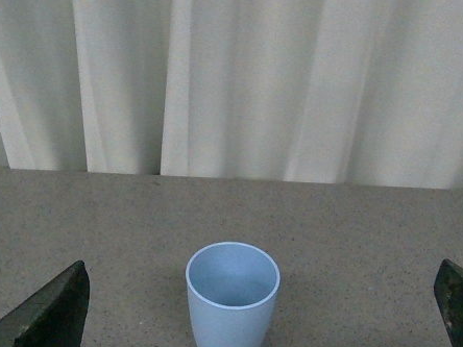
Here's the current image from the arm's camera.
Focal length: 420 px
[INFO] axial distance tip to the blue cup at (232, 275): 221 millimetres
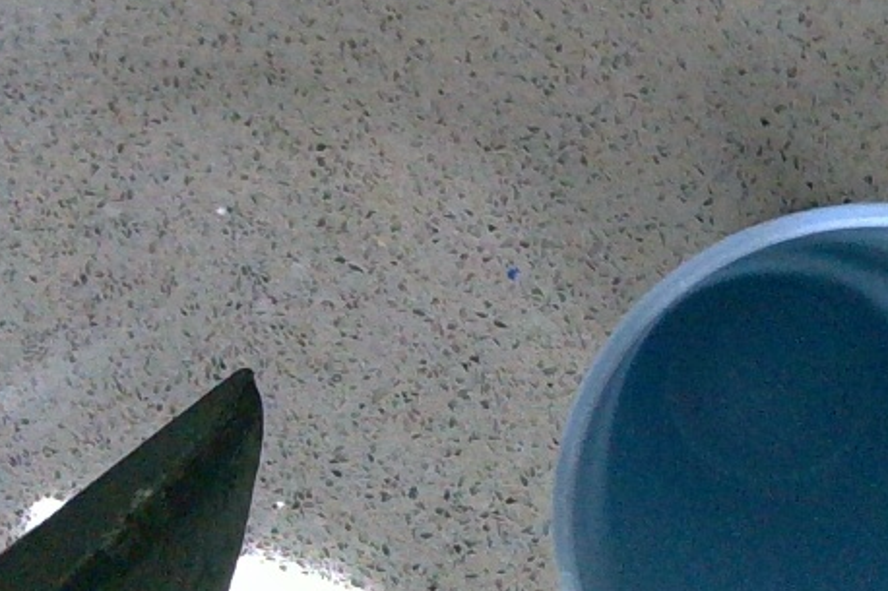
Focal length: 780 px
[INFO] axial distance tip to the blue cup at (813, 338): 70 millimetres
